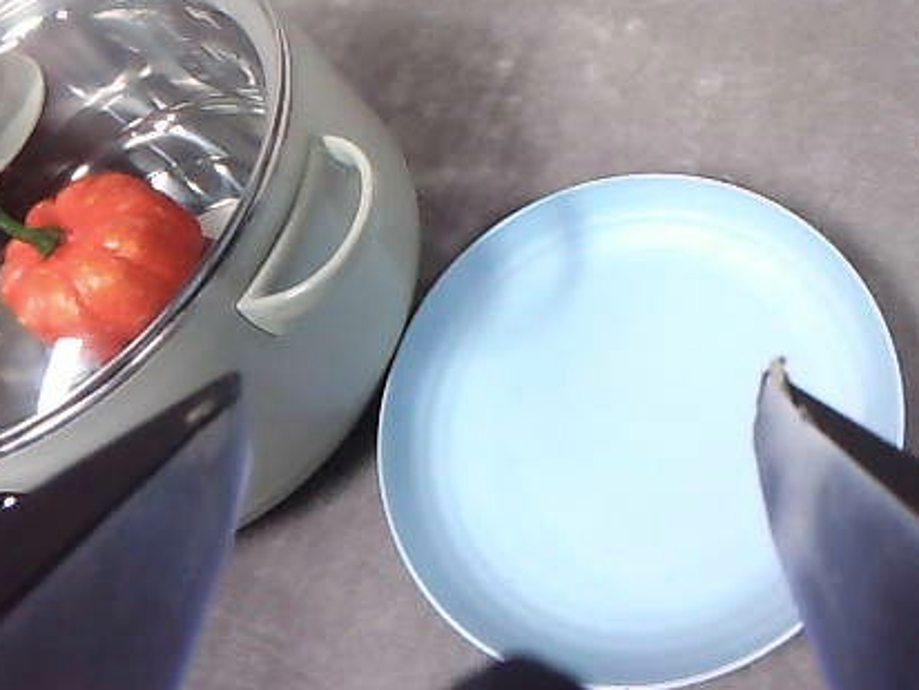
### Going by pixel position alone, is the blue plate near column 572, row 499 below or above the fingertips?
below

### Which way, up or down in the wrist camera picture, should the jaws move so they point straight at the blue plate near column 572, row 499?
down

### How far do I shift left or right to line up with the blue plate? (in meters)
0.03 to the right

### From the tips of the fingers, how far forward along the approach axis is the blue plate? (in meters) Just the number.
0.20

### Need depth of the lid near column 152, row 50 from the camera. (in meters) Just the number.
0.46

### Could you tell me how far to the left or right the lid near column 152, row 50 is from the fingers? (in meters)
0.16 to the left

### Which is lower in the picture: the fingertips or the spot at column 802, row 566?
the spot at column 802, row 566

